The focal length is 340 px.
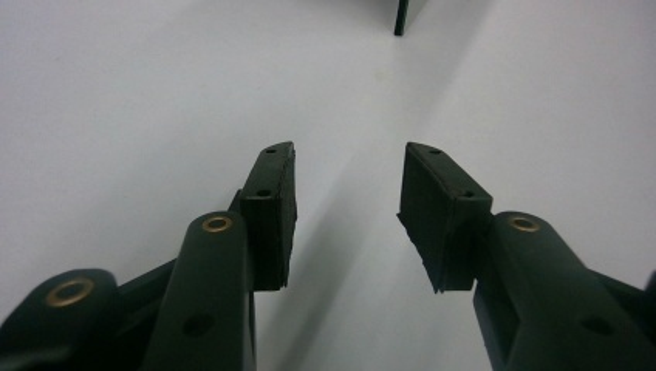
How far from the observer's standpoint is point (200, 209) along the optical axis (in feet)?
0.421

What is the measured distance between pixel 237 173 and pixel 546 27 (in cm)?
24.3

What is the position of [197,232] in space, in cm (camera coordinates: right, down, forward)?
(-2.8, 1.0, 7.3)

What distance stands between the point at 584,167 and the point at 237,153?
17.9 cm

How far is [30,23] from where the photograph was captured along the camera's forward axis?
0.156m

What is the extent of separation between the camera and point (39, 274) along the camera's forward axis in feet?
0.354

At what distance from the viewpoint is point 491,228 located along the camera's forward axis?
7.6 cm

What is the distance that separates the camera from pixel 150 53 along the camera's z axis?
0.527 ft

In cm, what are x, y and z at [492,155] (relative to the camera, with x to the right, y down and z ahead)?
(8.3, -1.5, 17.0)

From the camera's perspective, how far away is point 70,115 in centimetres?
13.7

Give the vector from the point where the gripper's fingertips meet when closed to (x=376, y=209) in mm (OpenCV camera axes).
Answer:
(16, 15, 35)

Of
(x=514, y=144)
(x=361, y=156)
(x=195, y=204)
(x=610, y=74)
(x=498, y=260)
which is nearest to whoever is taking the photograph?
(x=498, y=260)

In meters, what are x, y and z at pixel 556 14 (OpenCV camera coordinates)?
(0.170, -0.128, 0.248)

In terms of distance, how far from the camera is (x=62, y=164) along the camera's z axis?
5.00 inches

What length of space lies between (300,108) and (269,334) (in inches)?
3.93

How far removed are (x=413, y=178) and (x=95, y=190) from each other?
0.115 metres

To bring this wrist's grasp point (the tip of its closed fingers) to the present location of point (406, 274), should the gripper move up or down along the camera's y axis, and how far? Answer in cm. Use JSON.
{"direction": "down", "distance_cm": 3.9}

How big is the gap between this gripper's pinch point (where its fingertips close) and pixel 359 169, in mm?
44

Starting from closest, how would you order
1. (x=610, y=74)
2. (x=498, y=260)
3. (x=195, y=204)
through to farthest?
(x=498, y=260) < (x=195, y=204) < (x=610, y=74)

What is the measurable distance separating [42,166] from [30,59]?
2.28 inches

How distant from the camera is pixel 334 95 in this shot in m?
0.170

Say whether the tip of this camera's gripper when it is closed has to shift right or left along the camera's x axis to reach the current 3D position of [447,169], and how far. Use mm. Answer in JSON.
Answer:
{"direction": "right", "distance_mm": 27}

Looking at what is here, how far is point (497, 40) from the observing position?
218 mm

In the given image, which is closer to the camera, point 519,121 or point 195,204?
point 195,204

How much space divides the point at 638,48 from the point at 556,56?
0.270ft

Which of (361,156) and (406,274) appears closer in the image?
(406,274)
